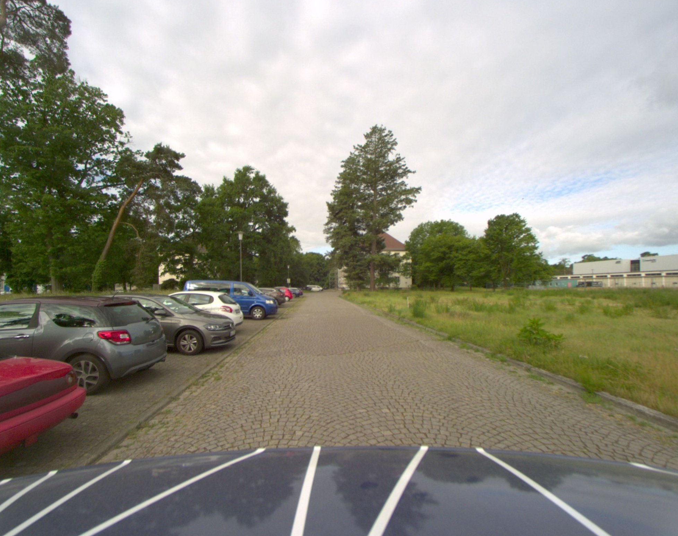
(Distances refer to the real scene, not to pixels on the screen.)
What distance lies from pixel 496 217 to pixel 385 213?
16933mm

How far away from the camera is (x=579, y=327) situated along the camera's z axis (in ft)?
39.8

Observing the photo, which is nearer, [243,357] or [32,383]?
[32,383]

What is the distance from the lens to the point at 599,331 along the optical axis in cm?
1086

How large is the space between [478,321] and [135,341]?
11.8m

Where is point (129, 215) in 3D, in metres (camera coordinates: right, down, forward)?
(-30.42, -7.57, 44.31)

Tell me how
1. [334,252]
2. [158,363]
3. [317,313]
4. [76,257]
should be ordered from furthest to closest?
[334,252], [76,257], [317,313], [158,363]

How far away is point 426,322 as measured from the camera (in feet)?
42.5

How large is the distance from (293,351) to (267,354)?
0.67 metres

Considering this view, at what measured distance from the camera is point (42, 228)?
3300cm

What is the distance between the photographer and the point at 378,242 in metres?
58.5

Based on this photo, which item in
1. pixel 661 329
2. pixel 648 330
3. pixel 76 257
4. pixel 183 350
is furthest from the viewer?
pixel 76 257

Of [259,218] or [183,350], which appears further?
[259,218]

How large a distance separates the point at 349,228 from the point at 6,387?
181ft

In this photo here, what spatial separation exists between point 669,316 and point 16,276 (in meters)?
77.2

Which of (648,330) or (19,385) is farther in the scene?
(648,330)

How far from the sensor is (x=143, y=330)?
5.16m

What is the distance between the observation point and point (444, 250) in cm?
5977

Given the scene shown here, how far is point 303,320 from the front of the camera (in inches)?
601

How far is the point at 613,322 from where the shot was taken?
1259 centimetres

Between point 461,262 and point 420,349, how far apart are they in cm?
5148

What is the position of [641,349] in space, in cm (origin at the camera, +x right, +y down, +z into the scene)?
(735, 201, 814)

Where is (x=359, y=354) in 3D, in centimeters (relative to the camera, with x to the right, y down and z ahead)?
(47, 214, 777)
